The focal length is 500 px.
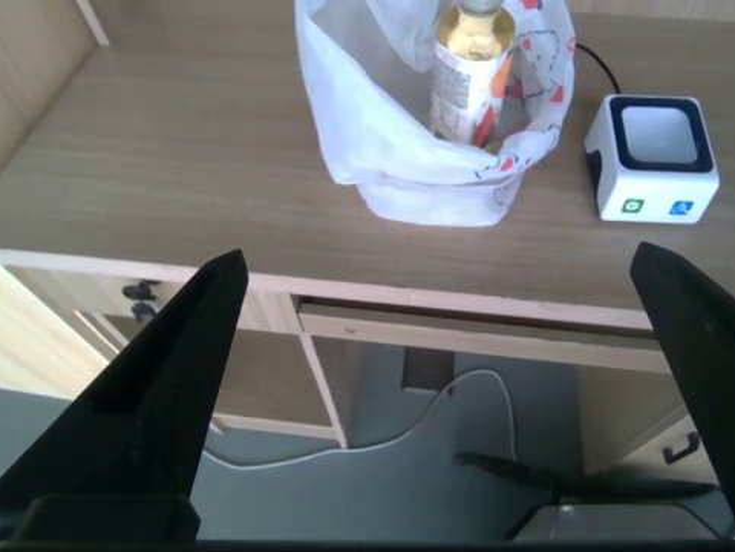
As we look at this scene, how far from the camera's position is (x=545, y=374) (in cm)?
114.0

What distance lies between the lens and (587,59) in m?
0.634

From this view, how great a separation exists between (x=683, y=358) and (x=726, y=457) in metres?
0.020

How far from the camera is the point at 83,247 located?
19.20 inches

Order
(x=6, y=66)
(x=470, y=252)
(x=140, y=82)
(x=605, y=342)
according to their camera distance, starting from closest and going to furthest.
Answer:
1. (x=470, y=252)
2. (x=605, y=342)
3. (x=6, y=66)
4. (x=140, y=82)

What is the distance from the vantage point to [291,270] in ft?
1.518

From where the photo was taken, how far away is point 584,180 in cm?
51.7

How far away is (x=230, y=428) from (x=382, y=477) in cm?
34.5

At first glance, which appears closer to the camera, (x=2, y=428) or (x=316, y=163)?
(x=316, y=163)

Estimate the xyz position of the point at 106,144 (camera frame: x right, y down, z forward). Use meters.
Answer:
(-0.285, -0.142, 0.568)

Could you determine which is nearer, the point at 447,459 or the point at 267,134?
the point at 267,134

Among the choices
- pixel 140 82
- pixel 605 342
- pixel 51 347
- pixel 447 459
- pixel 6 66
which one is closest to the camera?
pixel 605 342

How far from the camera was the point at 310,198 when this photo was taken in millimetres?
513

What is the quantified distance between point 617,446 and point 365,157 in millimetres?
722

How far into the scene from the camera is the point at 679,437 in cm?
71.2

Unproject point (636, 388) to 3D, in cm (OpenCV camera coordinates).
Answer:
(44.0, 18.5, 81.2)

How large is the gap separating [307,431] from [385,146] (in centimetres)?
78.7

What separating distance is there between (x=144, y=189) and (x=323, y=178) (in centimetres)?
18.2

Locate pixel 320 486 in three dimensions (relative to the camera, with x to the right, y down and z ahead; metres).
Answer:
(-0.096, 0.430, 1.030)

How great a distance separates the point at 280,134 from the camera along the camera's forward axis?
1.868 feet

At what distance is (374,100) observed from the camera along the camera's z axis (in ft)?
1.288

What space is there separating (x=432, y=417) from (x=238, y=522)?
0.443 m
